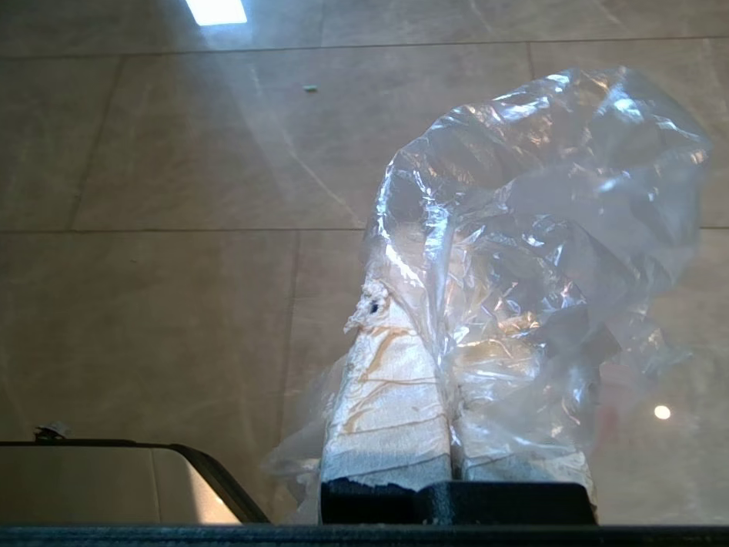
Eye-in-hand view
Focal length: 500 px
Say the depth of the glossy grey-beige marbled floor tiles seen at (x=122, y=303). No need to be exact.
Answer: Estimated at 79 centimetres.
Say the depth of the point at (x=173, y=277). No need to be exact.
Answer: Estimated at 80 centimetres.
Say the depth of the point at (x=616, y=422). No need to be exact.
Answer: Estimated at 65 centimetres.
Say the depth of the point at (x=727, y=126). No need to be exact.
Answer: Estimated at 82 centimetres.
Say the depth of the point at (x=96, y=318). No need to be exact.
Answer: Estimated at 79 centimetres.
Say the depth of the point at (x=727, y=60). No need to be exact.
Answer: Estimated at 87 centimetres.
